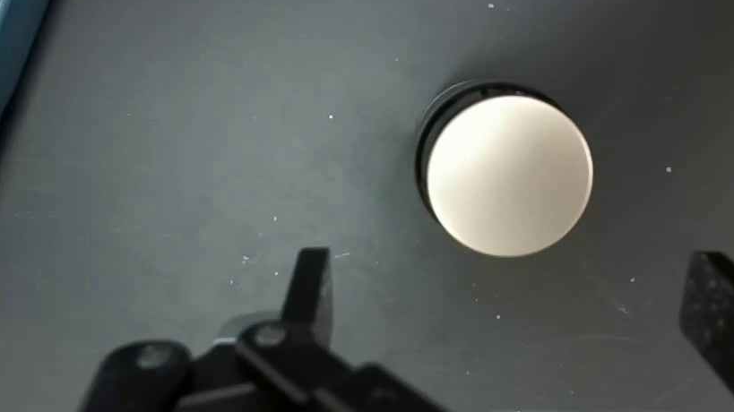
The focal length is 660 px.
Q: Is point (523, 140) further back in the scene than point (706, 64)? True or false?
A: false
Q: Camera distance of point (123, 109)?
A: about 34.2 centimetres
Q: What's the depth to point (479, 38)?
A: about 32.0 centimetres
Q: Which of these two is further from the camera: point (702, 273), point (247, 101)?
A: point (247, 101)
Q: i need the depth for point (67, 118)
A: about 34.5 centimetres
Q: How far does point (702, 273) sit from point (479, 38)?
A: about 19.9 centimetres
